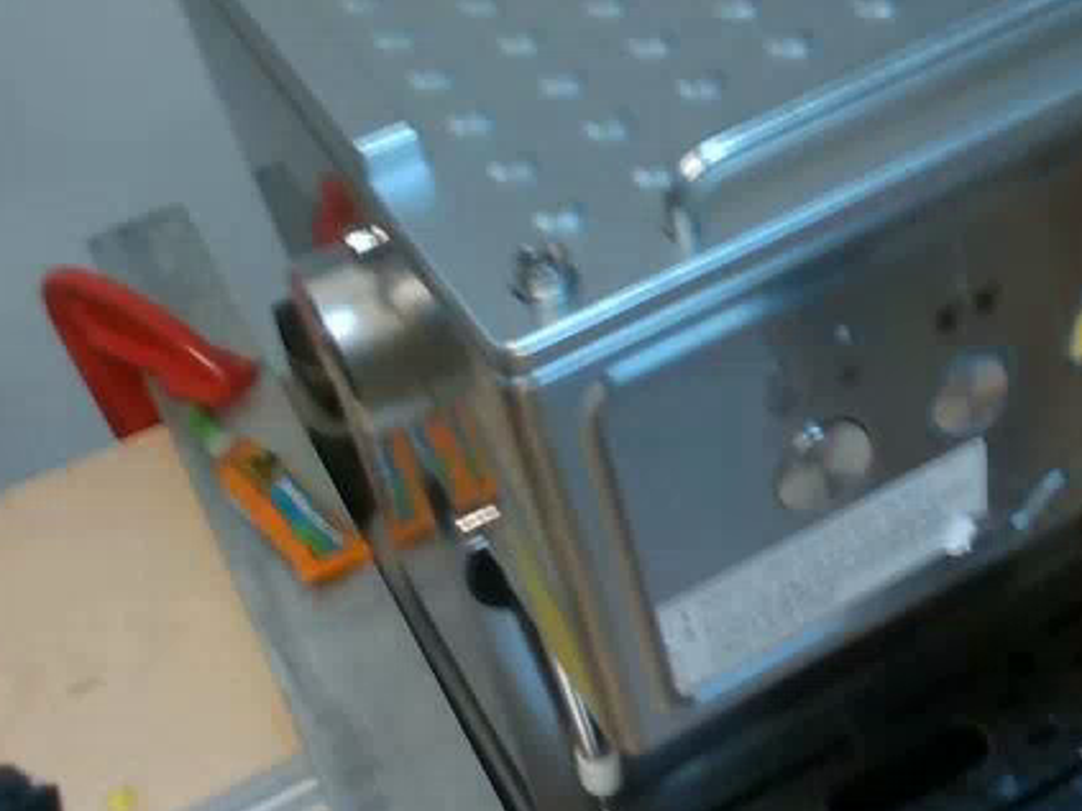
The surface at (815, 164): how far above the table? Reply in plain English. Its height is 12.6 inches.
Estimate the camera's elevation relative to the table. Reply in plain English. It's 18.0 inches up.
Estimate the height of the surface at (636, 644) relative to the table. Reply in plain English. Its height is 9.8 inches.
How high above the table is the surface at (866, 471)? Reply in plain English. It's 10.4 inches up.
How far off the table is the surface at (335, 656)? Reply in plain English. It's 1.9 inches up.
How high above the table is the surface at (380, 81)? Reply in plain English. Its height is 12.6 inches.
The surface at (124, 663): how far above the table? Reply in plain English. It's 0.0 inches up.
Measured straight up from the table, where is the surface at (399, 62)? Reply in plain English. It's 12.5 inches up.
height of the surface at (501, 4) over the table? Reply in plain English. Its height is 12.5 inches.
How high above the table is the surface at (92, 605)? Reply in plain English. It's 0.0 inches up.
